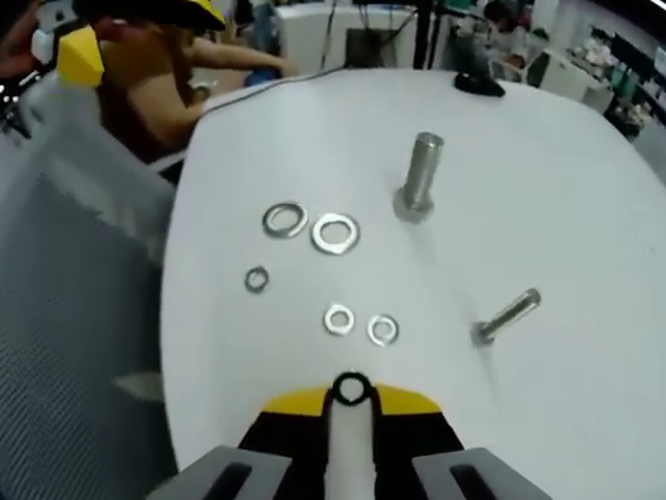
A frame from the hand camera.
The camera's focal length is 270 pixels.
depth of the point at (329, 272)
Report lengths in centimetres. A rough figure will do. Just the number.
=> 18
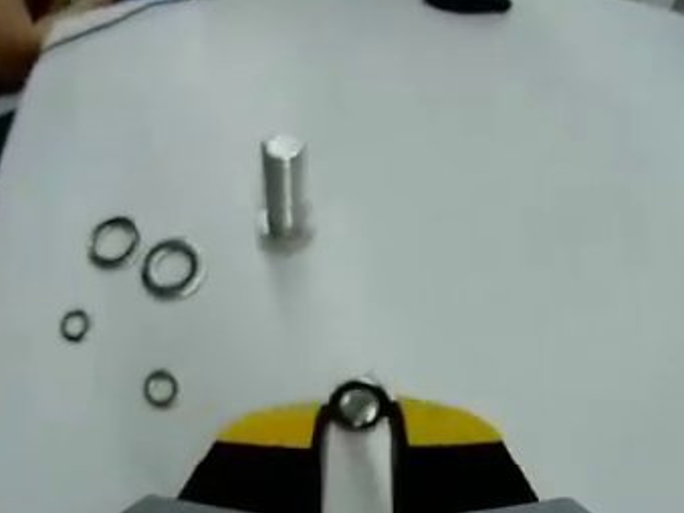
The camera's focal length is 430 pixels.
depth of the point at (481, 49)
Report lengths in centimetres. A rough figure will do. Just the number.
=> 37
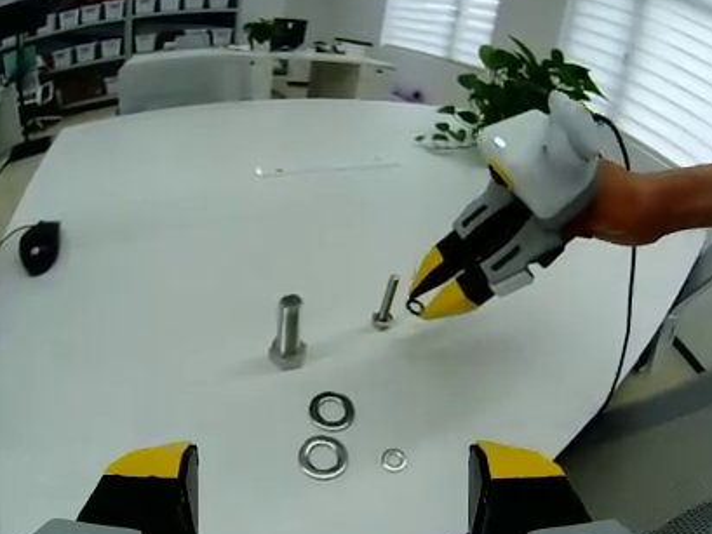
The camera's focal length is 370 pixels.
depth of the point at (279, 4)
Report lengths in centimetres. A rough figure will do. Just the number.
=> 363
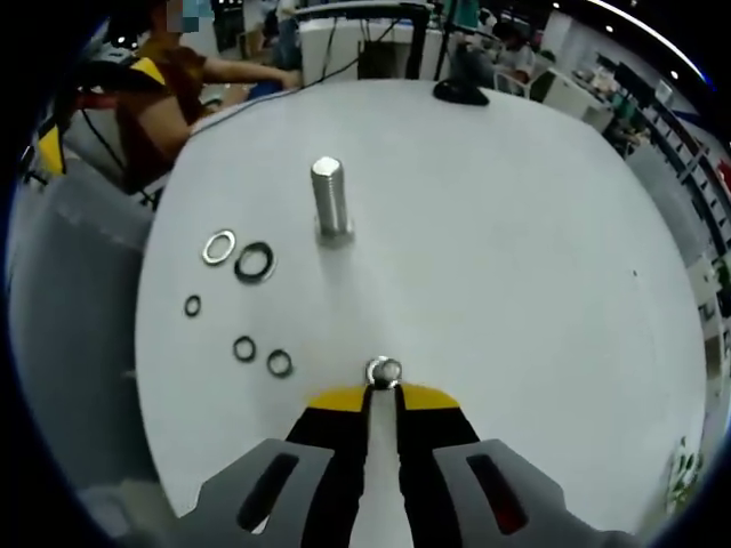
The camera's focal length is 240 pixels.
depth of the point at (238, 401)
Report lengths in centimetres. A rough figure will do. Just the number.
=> 13
